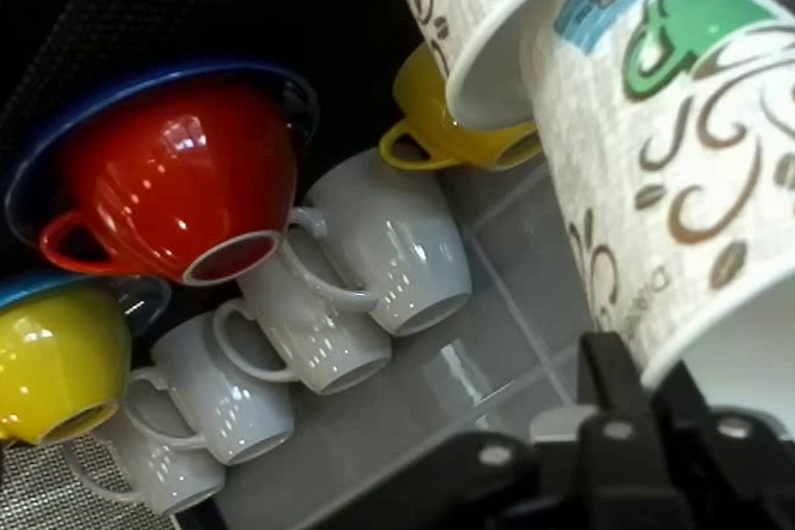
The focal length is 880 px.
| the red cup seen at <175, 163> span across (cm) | 9.1 |
